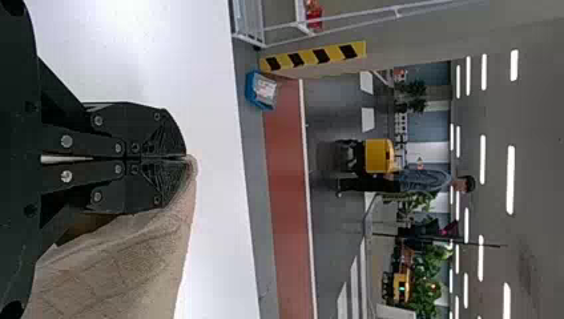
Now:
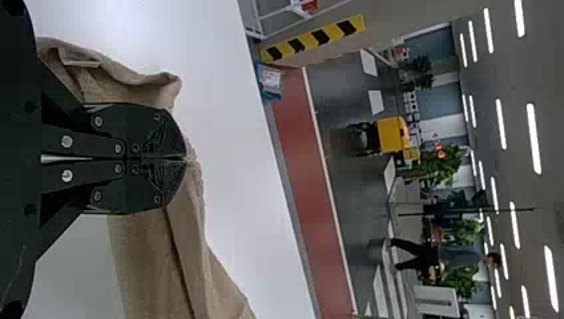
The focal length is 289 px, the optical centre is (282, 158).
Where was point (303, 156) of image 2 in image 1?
[287, 168]
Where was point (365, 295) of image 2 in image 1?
[327, 311]
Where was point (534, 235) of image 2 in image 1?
[496, 272]
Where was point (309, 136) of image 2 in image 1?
[296, 148]
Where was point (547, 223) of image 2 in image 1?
[510, 262]
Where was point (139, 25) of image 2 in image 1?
[110, 78]
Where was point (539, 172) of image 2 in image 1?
[510, 212]
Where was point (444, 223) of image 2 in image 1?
[415, 245]
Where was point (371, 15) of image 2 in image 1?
[374, 44]
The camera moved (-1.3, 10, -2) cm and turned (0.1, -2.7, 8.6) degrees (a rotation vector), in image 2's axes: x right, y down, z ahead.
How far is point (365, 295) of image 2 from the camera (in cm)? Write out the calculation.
Match in image 1: (327, 311)
Lens distortion: small
Corrected for the turn = (327, 311) rotated by (-0.1, 2.7, -8.6) degrees = (364, 304)
Disparity in y = 304 - 295 = 9 px, too small to triangulate
Depth by eye ≈ 382.5 cm
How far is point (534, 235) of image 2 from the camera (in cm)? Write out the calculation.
Match in image 1: (496, 272)
Lens distortion: small
Corrected for the turn = (496, 272) rotated by (-0.1, 2.7, -8.6) degrees = (534, 241)
Disparity in y = 241 - 235 = 6 px, too small to triangulate
Depth by eye ≈ 597.5 cm
